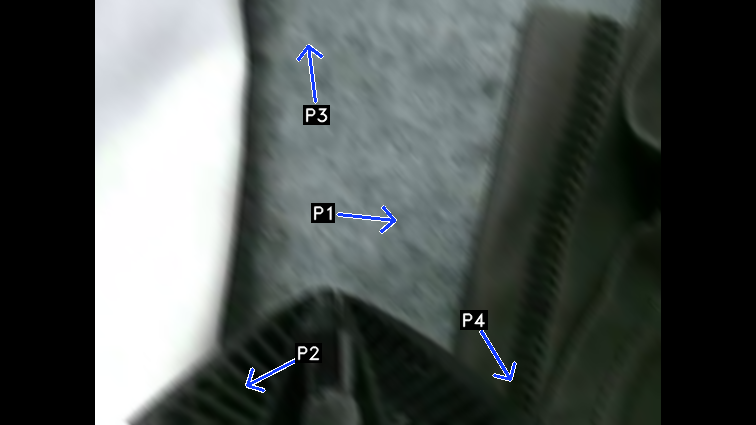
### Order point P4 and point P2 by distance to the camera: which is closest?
Point P2

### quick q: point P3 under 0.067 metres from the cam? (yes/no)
No

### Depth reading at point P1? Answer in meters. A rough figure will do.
0.14 metres

